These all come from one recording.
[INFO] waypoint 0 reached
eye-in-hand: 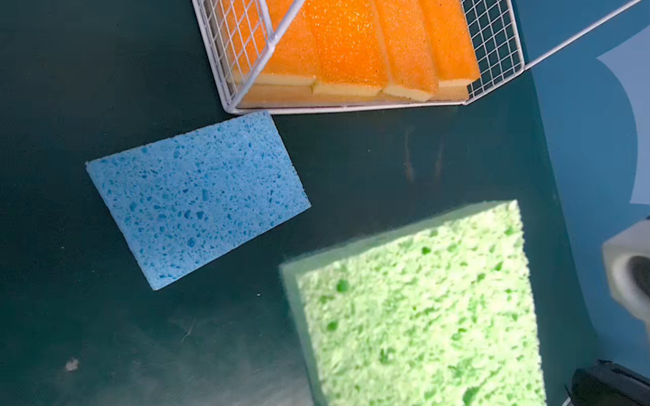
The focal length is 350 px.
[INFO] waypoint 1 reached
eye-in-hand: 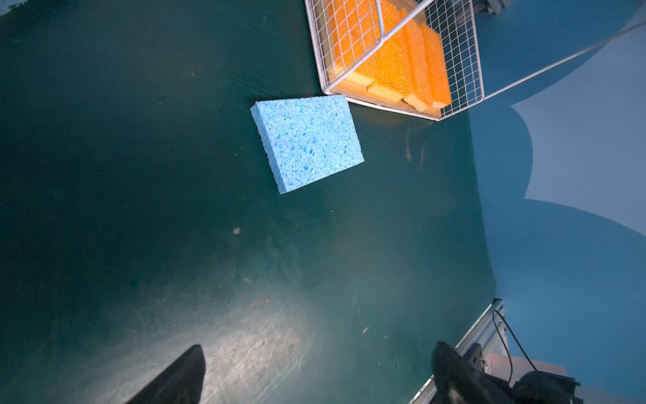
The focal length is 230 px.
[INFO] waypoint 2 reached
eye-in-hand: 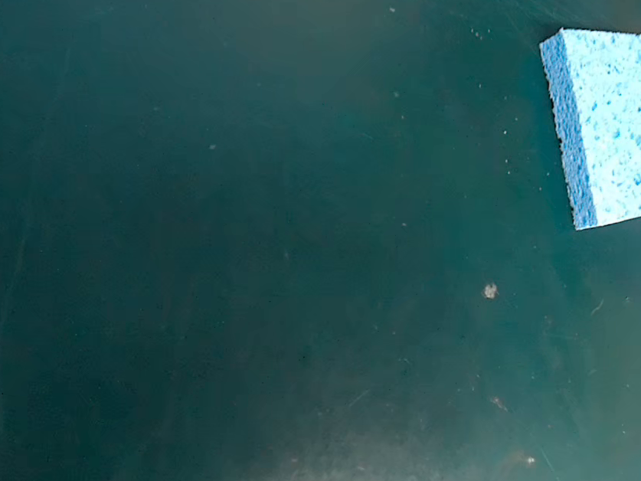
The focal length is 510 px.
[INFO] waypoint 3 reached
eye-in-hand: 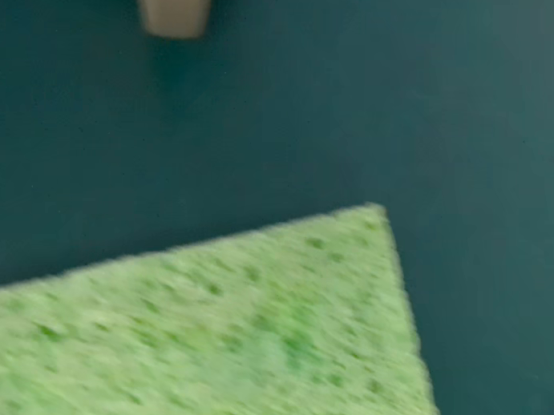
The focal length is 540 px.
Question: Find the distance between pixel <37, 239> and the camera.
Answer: 6.3 inches

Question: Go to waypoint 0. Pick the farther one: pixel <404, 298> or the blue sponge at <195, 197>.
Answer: the blue sponge at <195, 197>

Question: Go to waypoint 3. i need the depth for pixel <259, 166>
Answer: 6.9 inches

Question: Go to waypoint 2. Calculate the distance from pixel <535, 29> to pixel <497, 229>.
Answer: 3.3 inches

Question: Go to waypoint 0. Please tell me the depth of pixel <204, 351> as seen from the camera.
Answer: 8.8 inches

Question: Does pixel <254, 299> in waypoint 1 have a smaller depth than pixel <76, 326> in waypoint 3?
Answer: no

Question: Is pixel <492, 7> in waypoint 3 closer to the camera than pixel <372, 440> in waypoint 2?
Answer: no

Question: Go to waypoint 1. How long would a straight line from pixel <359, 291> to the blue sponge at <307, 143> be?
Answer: 6.6 inches

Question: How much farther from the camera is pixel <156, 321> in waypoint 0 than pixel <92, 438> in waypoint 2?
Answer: 3.0 inches

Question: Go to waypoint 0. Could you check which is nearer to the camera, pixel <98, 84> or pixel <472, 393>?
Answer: pixel <472, 393>

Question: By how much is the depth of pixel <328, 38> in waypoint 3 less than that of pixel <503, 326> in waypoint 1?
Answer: 15.8 inches

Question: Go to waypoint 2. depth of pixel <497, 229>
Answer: 7.3 inches

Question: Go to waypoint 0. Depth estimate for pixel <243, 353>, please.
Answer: 9.3 inches

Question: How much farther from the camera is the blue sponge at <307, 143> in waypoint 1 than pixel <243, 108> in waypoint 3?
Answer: 1.5 inches

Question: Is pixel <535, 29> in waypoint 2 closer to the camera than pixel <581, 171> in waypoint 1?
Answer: yes

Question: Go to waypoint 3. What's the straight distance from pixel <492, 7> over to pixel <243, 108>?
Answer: 3.9 inches

